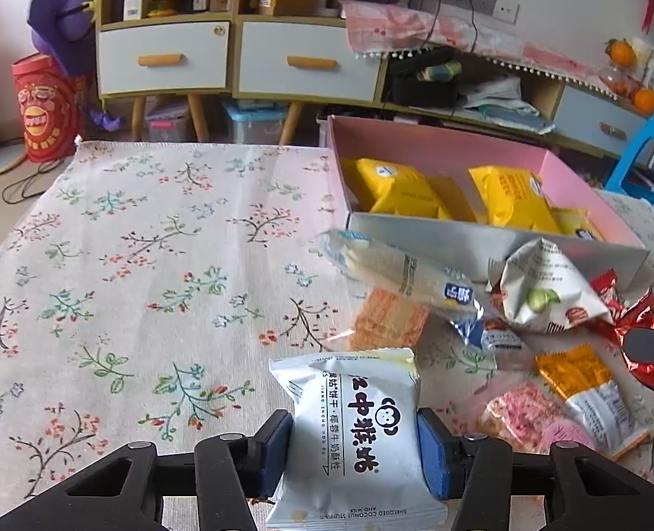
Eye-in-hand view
Seen from the camera, which is farther off, the spot at column 260, row 124 or the spot at column 312, row 151? Use a full sentence.
Answer: Of the spot at column 260, row 124 and the spot at column 312, row 151, the more distant from the viewpoint is the spot at column 260, row 124.
Seen from the camera, which is farther off, the spot at column 517, row 462 or the spot at column 318, row 266? Use a full sentence.
Answer: Of the spot at column 517, row 462 and the spot at column 318, row 266, the more distant from the viewpoint is the spot at column 318, row 266.
Seen from the camera, which is farther off, the spot at column 237, row 241 or the spot at column 471, row 400? Use a full sentence.
Answer: Of the spot at column 237, row 241 and the spot at column 471, row 400, the more distant from the viewpoint is the spot at column 237, row 241.
need distance the spot at column 312, row 151 to the spot at column 318, row 266
Use a full sentence.
Answer: The segment joining the spot at column 312, row 151 and the spot at column 318, row 266 has a length of 0.197 m.
What is the true 3D distance from the spot at column 260, row 124 to the spot at column 237, row 241? Use a full sentence.
Answer: From the spot at column 260, row 124 to the spot at column 237, row 241 it is 0.950 m.
depth of the spot at column 193, row 137
Use a full sentence.
Answer: The range from the camera to the spot at column 193, row 137 is 1.181 m.
dist the spot at column 193, row 137 to the spot at column 471, row 400? Use a full sentence.
Answer: A string stretched from the spot at column 193, row 137 to the spot at column 471, row 400 would measure 1.181 m.
